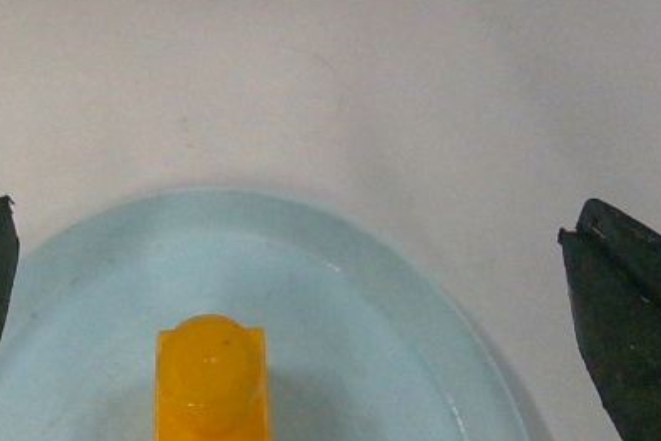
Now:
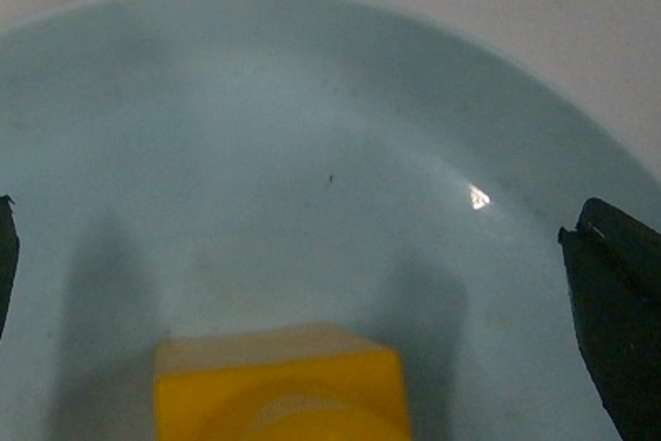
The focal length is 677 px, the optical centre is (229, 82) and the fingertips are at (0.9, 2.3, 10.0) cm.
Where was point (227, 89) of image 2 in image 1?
[209, 246]
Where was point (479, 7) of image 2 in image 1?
[362, 206]
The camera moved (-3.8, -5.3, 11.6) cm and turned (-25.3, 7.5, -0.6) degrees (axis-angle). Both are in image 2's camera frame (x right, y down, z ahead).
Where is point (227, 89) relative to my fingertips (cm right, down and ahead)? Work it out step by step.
In image 1: (209, 246)
Lens distortion: small
Without the rotation = (209, 246) rotated by (25.3, -7.5, 0.6) degrees = (118, -59)
Parallax in y = -59 - 89 = -148 px
Pixels from centre = -59 - 82 = -141 px
Depth = (focal length * move down - pixels from centre * move ahead) / parallax = (677 * (-5.3) - (-141) * 11.6) / (-148) = (-3588.1 - (-1635.6)) / (-148) = -1952.5 / (-148) = 13.2 cm
Right of the camera = (x - centre x) * depth / focal length = (227 - 229) * 13.2 / 677 = 0.0 cm
Down from the camera = (y - centre y) * depth / focal length = (89 - 82) * 13.2 / 677 = 0.1 cm
From the fingertips = (right, down, depth) - fingertips = (0.0, 0.1, 13.2) - (0.9, 2.3, 10.0) = (-0.9, -2.2, 3.2) cm
If I closed now, would that point be between the fingertips? no
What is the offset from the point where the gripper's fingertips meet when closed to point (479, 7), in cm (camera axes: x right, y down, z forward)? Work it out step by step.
In image 1: (362, 206)
Lens distortion: small
Without the rotation = (362, 206) rotated by (25.3, -7.5, 0.6) degrees = (272, -97)
Parallax in x = 272 - 479 = -207 px
Pixels from centre = 272 - 229 = 43 px
Depth = (focal length * move right - pixels from centre * move ahead) / parallax = (677 * (-3.8) - 43 * 11.6) / (-207) = (-2572.6 - 498.8) / (-207) = -3071.4 / (-207) = 14.8 cm
Right of the camera = (x - centre x) * depth / focal length = (479 - 229) * 14.8 / 677 = 5.5 cm
Down from the camera = (y - centre y) * depth / focal length = (7 - 82) * 14.8 / 677 = -1.6 cm
From the fingertips = (right, down, depth) - fingertips = (5.5, -1.6, 14.8) - (0.9, 2.3, 10.0) = (4.6, -3.9, 4.8) cm
If I closed now, would that point be between the fingertips? no
